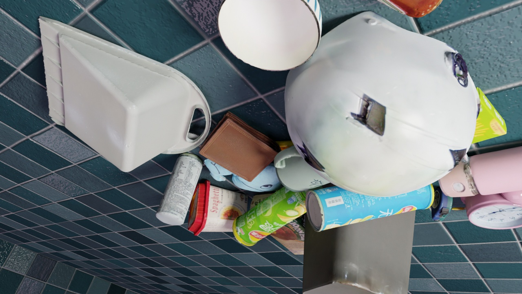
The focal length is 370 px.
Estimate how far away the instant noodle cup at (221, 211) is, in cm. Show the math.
Edge pixels: (189, 208), (247, 207)
Actual size across the view ≈ 13.9 cm
Apparent size = sqrt((247 - 189)^2 + (208 - 207)^2) = 58 px
Distance from the camera = focal length * actual size / apparent size = 370 * 13.9 / 58 = 88.7 cm
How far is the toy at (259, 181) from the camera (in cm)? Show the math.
Edge pixels: (210, 174), (278, 179)
Actual size across the view ≈ 14.2 cm
Apparent size = sqrt((278 - 210)^2 + (179 - 174)^2) = 68 px
Distance from the camera = focal length * actual size / apparent size = 370 * 14.2 / 68 = 77.3 cm
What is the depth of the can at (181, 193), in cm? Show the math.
Edge pixels: (193, 154), (167, 223)
Actual size across the view ≈ 15.6 cm
Apparent size = sqrt((193 - 167)^2 + (223 - 154)^2) = 74 px
Distance from the camera = focal length * actual size / apparent size = 370 * 15.6 / 74 = 78.0 cm
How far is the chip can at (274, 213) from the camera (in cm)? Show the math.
Edge pixels: (234, 236), (306, 192)
Actual size across the view ≈ 17.4 cm
Apparent size = sqrt((306 - 234)^2 + (236 - 192)^2) = 84 px
Distance from the camera = focal length * actual size / apparent size = 370 * 17.4 / 84 = 76.6 cm
